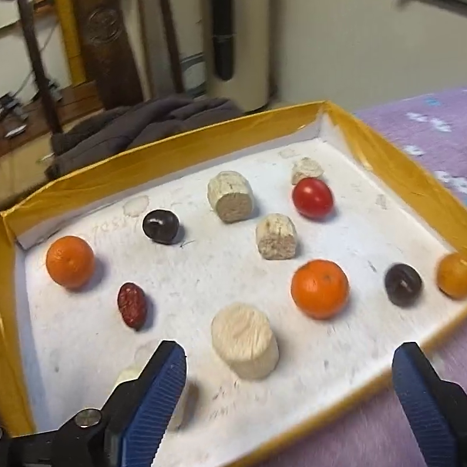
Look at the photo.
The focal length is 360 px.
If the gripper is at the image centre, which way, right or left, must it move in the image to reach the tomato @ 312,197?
right
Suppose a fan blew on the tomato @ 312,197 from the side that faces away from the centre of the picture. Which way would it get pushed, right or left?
left
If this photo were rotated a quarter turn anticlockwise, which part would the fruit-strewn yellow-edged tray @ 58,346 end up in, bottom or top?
bottom
